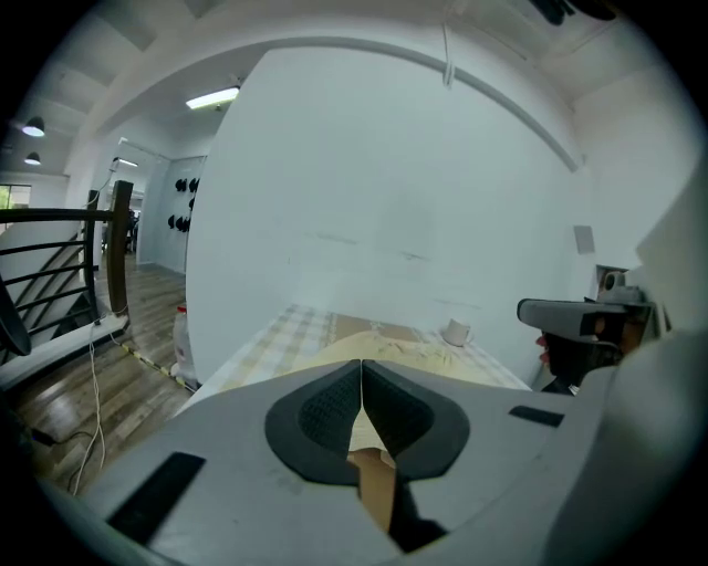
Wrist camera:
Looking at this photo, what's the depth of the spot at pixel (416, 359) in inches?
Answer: 17.0
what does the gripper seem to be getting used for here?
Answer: probably handling or folding the yellow fabric
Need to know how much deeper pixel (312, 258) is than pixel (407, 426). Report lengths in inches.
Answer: 21.3
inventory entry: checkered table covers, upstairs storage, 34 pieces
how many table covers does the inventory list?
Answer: 34 pieces
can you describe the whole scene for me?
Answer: a gripper with dark fingers is pointed at a table with a checkered cloth and some pale yellow fabric on it, up against a big white wall. off to the left there's a wood-look floor, a dark railing and a cable on the ground. another gripper-like device shows up on the right side.
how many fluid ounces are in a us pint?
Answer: 16 fluid ounces
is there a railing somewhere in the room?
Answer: yes, on the left
